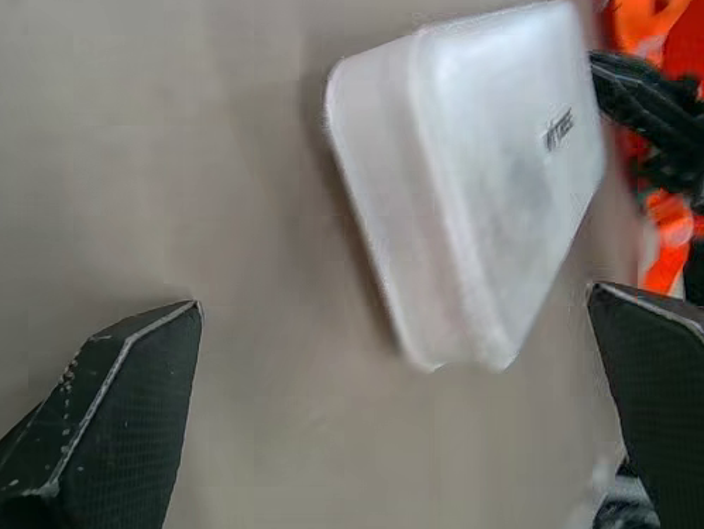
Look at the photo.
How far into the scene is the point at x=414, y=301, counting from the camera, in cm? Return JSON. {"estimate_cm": 13.8}
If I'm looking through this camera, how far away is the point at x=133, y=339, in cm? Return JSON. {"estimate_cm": 7.2}
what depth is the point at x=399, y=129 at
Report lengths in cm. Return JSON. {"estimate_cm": 11.8}
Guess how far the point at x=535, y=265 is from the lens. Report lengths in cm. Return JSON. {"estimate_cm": 15.9}
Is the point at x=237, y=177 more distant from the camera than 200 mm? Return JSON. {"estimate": false}
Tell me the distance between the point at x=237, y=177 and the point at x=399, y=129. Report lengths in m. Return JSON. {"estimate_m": 0.035}
